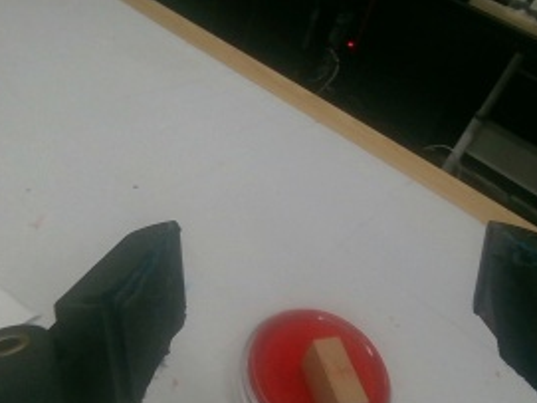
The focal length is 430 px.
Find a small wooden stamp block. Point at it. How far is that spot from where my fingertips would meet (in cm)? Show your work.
Where the fingertips would meet: at (330, 261), depth ≈ 11.2 cm
Small wooden stamp block: at (335, 382), depth ≈ 19.3 cm
Forward = object depth - fingertip depth = 19.3 - 11.2 = 8.1 cm
Right of the fingertips ≈ 0.9 cm
Down from the fingertips ≈ 5.9 cm
Distance = √(forward² + right² + down²) = √(8.1² + 0.9² + 5.9²) = 10.1 cm
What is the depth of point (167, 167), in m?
0.333
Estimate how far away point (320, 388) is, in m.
0.201
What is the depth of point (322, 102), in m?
0.542
